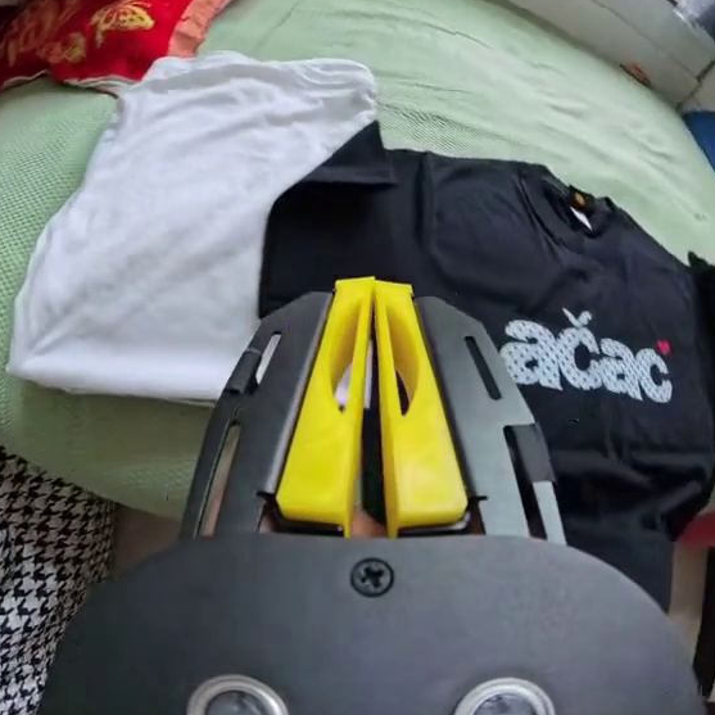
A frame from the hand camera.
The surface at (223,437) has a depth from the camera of 7.7 cm.
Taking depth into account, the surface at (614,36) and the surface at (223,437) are 168.7 cm apart.
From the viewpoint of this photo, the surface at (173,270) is 22.3 cm away.
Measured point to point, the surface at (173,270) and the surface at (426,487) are 22.4 cm apart.
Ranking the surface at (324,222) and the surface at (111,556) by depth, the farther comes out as the surface at (111,556).
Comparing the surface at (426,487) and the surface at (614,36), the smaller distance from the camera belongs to the surface at (426,487).
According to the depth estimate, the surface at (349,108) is 28.8 cm from the camera.
